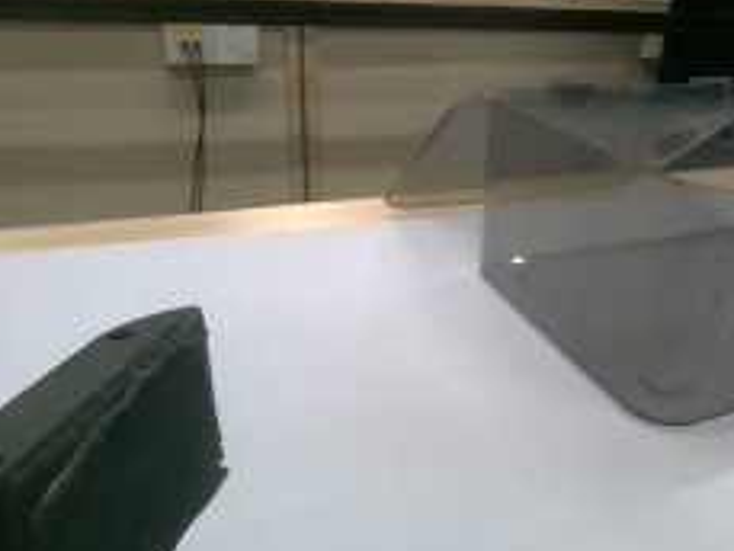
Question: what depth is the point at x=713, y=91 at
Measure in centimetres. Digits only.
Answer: 39.8

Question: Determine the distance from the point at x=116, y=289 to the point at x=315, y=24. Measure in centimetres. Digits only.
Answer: 83.0

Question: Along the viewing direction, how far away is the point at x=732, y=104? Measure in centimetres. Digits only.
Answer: 40.5

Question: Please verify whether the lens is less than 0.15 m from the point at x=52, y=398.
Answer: yep

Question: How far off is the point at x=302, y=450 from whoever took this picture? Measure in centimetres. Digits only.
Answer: 25.3

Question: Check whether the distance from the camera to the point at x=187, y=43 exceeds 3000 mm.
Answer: nope

